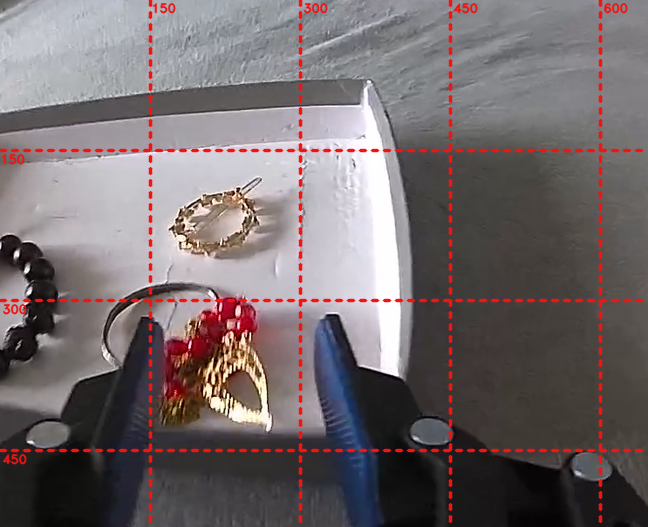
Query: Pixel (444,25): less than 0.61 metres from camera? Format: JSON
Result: {"answer": true}
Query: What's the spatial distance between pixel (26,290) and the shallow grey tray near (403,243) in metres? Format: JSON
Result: {"answer_m": 0.158}
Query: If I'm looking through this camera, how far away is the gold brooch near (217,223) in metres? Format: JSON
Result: {"answer_m": 0.243}
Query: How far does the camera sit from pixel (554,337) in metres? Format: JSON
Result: {"answer_m": 0.193}
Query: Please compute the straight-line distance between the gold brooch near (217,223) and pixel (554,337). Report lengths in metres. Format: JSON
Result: {"answer_m": 0.154}
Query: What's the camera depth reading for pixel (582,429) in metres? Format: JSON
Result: {"answer_m": 0.165}
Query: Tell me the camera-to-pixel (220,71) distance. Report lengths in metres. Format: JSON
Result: {"answer_m": 0.382}
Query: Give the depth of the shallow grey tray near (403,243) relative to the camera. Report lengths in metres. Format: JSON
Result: {"answer_m": 0.182}
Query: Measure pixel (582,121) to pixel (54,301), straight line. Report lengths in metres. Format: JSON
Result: {"answer_m": 0.309}
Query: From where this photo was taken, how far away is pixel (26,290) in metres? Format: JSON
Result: {"answer_m": 0.207}
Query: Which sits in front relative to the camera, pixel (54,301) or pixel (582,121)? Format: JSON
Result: {"answer": "pixel (54,301)"}
